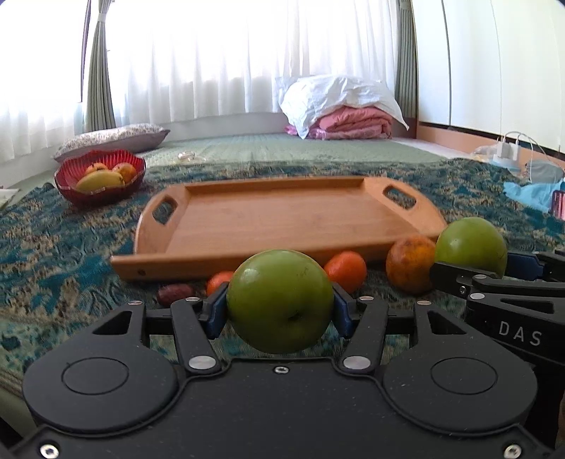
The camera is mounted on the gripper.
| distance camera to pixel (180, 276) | 8.6 in |
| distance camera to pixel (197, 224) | 12.7 in |
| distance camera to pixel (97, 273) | 8.5 in |
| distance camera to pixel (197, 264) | 8.5 in |
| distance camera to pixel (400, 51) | 59.2 in |
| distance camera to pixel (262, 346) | 4.5 in |
